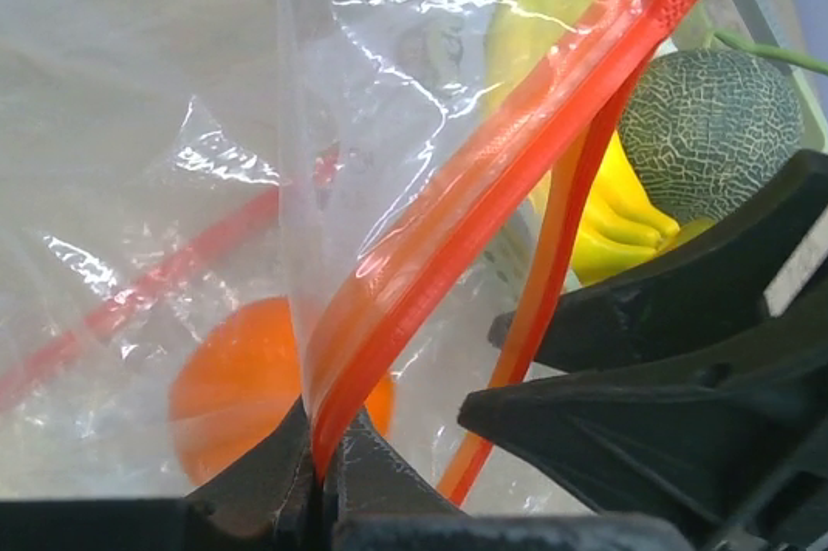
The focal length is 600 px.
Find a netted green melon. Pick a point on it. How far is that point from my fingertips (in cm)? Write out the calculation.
Where the fingertips would meet: at (330, 394), depth ≈ 14.8 cm
Netted green melon: at (712, 124), depth ≈ 34.4 cm
Ahead = object depth - fingertip depth = 34.4 - 14.8 = 19.6 cm
Right of the fingertips ≈ 21.0 cm
Down from the fingertips ≈ -12.2 cm
Straight-line distance = √(ahead² + right² + down²) = √(19.6² + 21.0² + (-12.2)²) = 31.2 cm
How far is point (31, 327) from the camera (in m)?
0.28
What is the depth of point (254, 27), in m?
0.34
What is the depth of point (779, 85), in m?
0.35
